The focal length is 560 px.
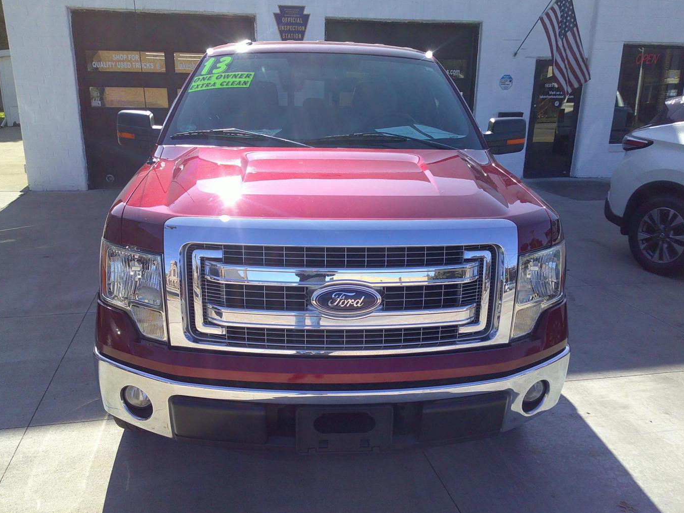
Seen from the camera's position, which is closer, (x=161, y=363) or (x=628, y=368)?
(x=161, y=363)

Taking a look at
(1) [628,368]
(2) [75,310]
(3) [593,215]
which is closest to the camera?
(1) [628,368]

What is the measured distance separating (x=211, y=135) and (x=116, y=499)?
1.89 metres

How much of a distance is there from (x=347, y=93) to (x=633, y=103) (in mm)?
9954

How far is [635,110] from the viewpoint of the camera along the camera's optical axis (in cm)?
1132

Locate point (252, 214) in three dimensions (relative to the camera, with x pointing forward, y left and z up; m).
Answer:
(2.02, 0.33, 0.15)

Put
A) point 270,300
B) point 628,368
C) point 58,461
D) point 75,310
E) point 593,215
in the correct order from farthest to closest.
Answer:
1. point 593,215
2. point 75,310
3. point 628,368
4. point 58,461
5. point 270,300

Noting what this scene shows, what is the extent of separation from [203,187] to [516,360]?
1433mm

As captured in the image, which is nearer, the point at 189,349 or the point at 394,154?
the point at 189,349

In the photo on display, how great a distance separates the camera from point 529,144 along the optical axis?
10.8 metres

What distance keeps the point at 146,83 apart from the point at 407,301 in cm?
859

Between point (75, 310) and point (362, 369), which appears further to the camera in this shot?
point (75, 310)

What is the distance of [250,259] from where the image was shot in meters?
2.01

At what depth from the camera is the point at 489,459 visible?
9.42 ft

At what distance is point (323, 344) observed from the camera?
211 cm

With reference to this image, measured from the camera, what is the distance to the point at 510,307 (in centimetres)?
220

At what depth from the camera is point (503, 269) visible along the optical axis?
2.14m

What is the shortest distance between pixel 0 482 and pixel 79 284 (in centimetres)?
280

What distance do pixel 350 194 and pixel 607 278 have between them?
436 centimetres

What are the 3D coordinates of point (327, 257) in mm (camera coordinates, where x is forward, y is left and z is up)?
(2005, 52, -3)

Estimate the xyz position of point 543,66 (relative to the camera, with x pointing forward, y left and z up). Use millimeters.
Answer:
(10492, -3785, 3561)

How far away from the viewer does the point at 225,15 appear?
907cm

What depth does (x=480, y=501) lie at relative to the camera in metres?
2.57
